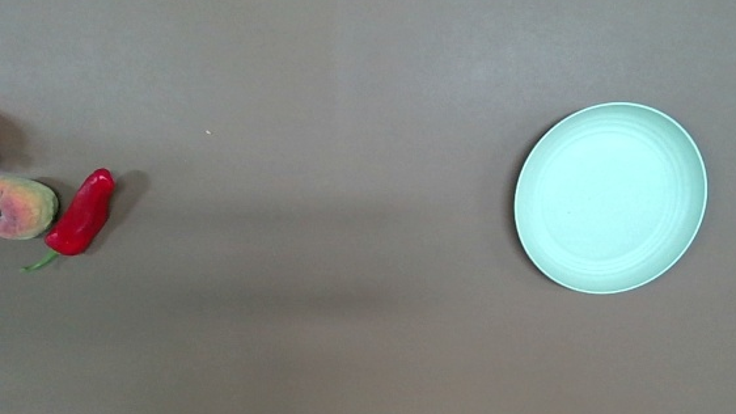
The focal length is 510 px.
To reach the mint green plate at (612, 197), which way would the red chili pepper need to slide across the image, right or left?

right

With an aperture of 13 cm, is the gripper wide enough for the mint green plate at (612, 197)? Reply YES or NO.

NO

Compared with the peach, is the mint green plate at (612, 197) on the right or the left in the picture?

right

